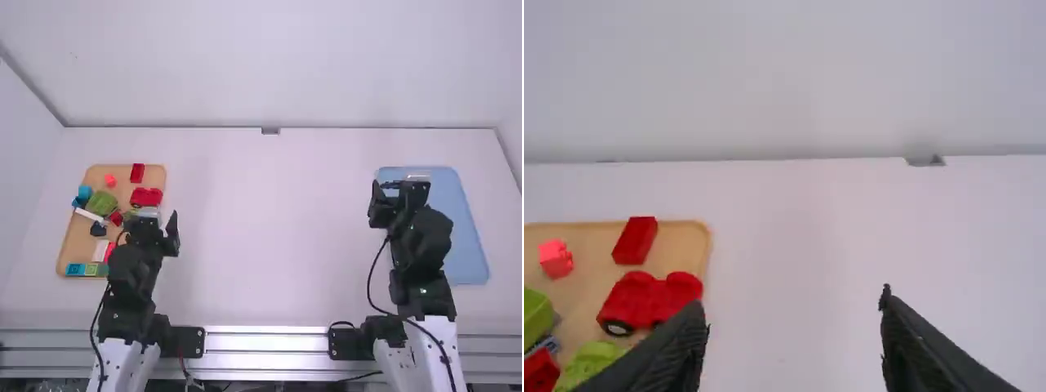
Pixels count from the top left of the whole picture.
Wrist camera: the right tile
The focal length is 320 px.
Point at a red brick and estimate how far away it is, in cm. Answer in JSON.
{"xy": [635, 240], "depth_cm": 38.2}
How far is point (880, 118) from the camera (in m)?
0.548
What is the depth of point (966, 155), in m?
0.599
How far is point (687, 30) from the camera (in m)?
0.454
